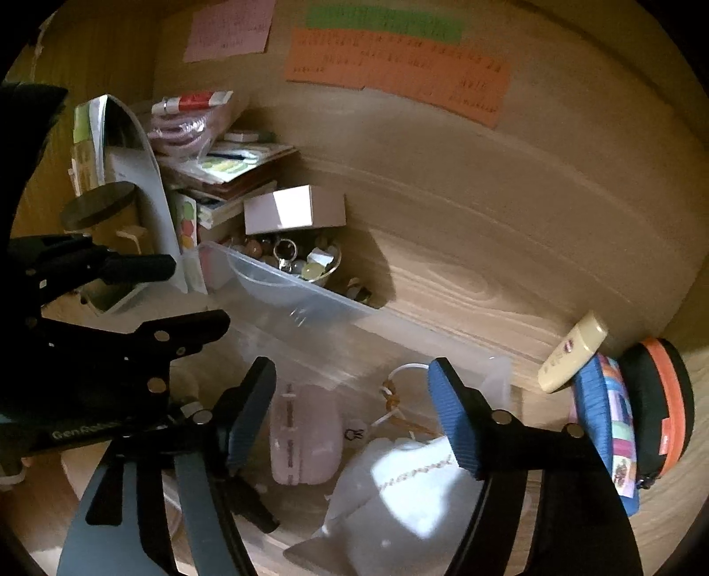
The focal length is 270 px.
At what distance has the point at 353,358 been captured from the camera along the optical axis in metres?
0.23

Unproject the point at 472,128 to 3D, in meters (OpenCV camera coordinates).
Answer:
(0.103, -0.140, 0.185)

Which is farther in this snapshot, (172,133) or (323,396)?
(172,133)

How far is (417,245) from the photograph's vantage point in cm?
26.6

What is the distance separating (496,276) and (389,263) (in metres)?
0.12

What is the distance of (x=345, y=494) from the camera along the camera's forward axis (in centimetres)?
11.4

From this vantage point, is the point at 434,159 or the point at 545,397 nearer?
the point at 434,159

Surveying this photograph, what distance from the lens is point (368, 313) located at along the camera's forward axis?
0.595 ft

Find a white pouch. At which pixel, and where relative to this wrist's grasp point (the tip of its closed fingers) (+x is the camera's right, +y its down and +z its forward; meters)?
(407, 496), offset (0.022, 0.045, -0.043)

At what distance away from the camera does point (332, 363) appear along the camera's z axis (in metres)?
0.23

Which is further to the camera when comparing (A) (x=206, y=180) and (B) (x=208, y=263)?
(B) (x=208, y=263)

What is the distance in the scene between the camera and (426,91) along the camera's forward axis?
18.0 cm

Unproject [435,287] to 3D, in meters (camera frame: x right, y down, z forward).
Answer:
(0.090, -0.006, 0.282)

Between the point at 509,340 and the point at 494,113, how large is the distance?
241 millimetres

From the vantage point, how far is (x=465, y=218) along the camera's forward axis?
0.23m

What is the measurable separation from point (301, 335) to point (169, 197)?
0.18 meters

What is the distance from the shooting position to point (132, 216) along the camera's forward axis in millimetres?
192

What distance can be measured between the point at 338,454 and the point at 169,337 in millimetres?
99
